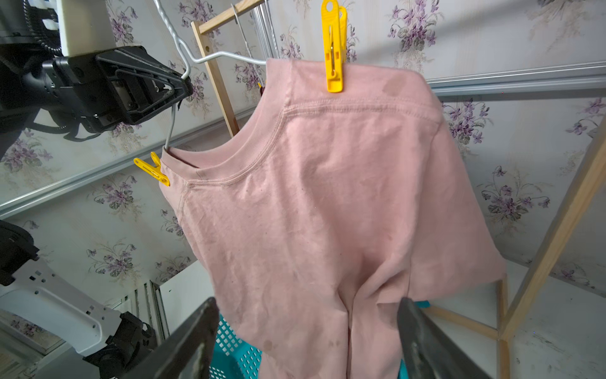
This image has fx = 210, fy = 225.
1. find the forward offset of the yellow clothespin at (152,170) from the fingertips along the gripper's pointing direction
Approximately 23.1 cm
2. Should the TCP slide left or right to align with the dusty pink cloth t-shirt at (329,215)?
Right
3. Question for the scene: gripper goes 6.5 cm ahead in its facing direction — is the dusty pink cloth t-shirt at (329,215) still beyond it?
Yes
4. To grab the yellow clothespin at (152,170), do I steer left or right?
Left
